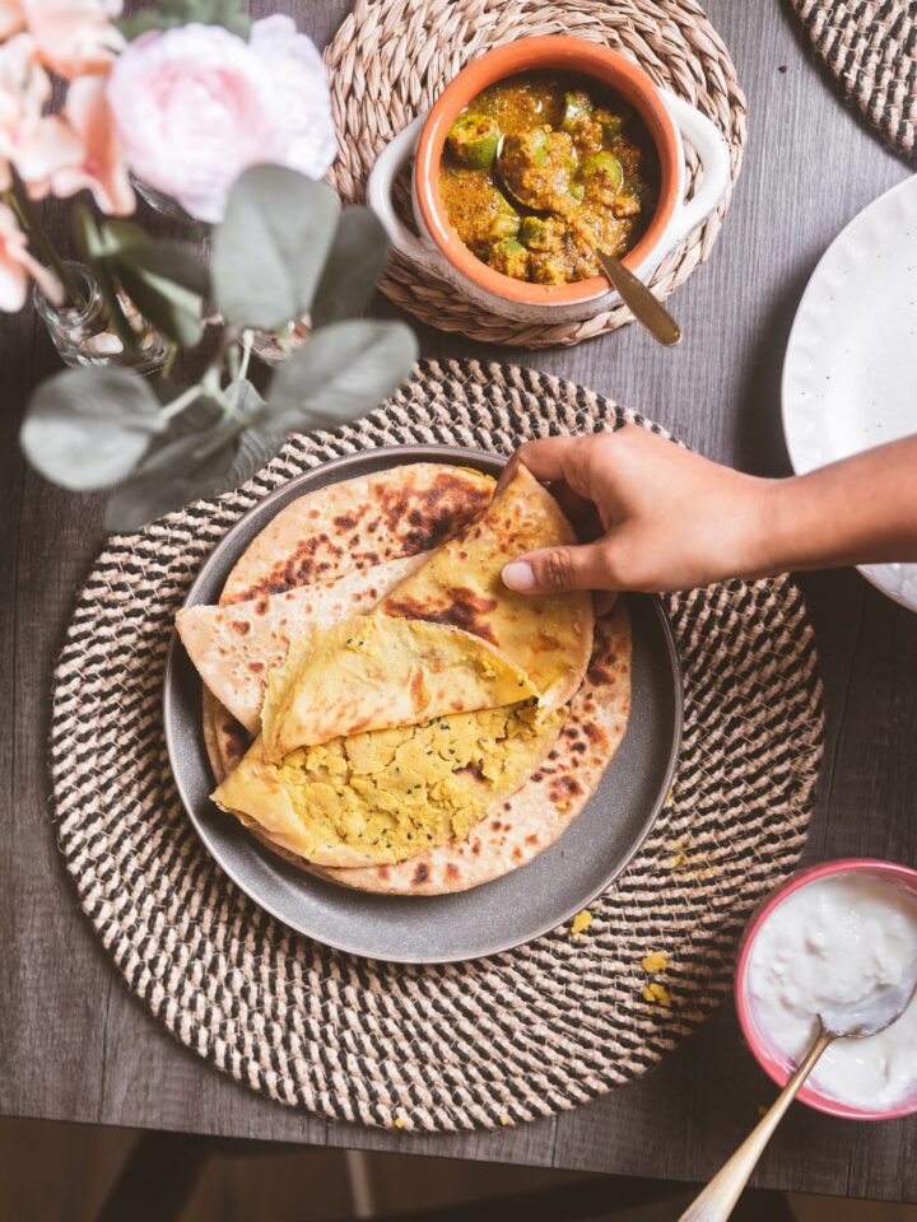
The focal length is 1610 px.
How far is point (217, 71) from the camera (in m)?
0.587
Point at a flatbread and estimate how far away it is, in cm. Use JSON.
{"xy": [559, 759], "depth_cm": 78.6}
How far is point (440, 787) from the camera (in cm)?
75.6
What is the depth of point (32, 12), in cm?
58.2
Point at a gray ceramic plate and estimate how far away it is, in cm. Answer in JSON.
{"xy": [479, 904], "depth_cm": 79.0}
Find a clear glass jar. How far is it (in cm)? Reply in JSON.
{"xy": [98, 330], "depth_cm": 77.6}
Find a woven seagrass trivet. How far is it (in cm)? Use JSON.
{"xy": [427, 1011], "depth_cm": 79.4}
